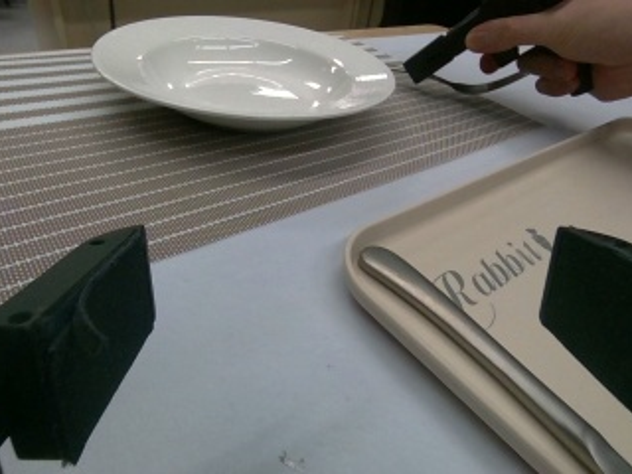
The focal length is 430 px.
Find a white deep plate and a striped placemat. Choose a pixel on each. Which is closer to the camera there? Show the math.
White deep plate: at (253, 74), depth ≈ 35.9 cm
Striped placemat: at (36, 160), depth ≈ 23.6 cm
Compare the depths: 23.6 < 35.9
Answer: striped placemat
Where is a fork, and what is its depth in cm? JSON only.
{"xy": [473, 89], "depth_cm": 40.4}
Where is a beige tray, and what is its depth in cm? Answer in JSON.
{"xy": [623, 182], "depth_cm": 30.3}
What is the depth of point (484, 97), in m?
0.42
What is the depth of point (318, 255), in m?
0.20
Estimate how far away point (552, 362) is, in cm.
16.9
